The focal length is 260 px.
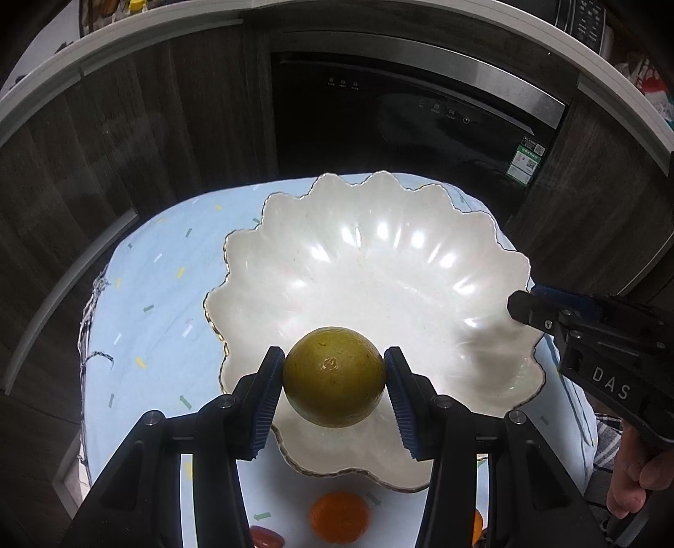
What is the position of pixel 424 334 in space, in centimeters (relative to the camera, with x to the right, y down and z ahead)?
(8.5, 4.4, 22.8)

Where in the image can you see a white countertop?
(124, 29)

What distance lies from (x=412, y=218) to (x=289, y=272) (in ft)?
0.473

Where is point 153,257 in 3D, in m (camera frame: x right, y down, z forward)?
(-0.228, -0.038, 0.269)

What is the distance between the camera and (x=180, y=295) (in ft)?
0.798

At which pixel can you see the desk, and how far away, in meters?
[169, 304], 0.237 meters

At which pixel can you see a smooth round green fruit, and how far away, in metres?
[333,376], 0.092 metres

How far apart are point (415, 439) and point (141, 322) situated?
0.280m

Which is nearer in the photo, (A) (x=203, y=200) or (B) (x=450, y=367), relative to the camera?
(B) (x=450, y=367)

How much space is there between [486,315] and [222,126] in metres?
0.630

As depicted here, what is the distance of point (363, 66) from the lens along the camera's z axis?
34.0 centimetres

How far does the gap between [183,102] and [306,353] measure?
1.830 feet

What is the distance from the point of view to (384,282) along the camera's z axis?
0.850 feet

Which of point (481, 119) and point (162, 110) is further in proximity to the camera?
point (162, 110)

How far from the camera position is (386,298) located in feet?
0.816

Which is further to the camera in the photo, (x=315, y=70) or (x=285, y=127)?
(x=285, y=127)

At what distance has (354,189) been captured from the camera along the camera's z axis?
262 millimetres

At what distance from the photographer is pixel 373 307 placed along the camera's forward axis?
0.797ft

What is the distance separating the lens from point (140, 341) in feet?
0.688

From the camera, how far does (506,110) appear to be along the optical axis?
262mm
